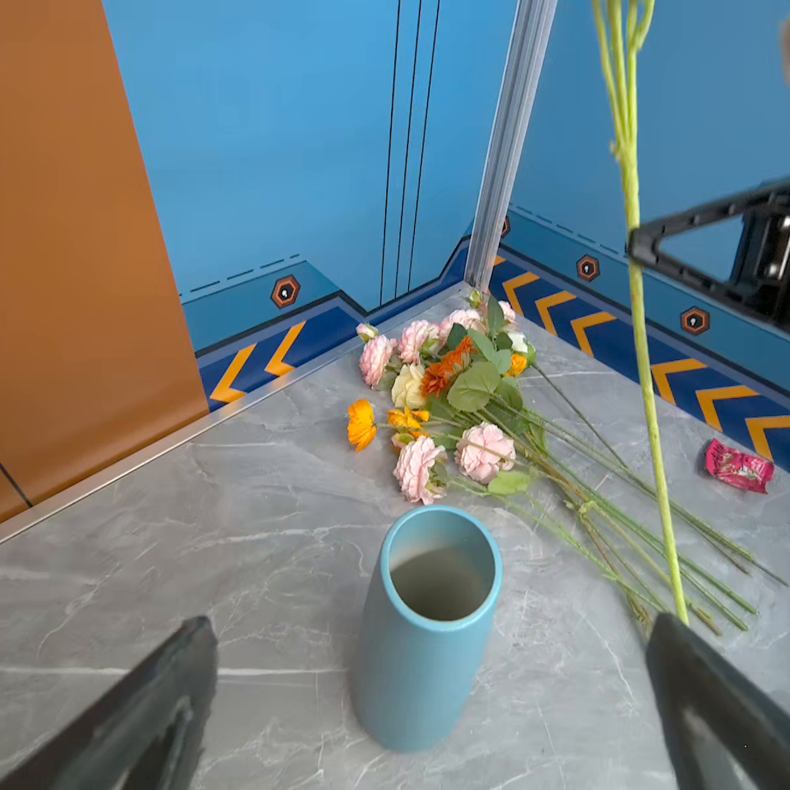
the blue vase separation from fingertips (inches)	8.5
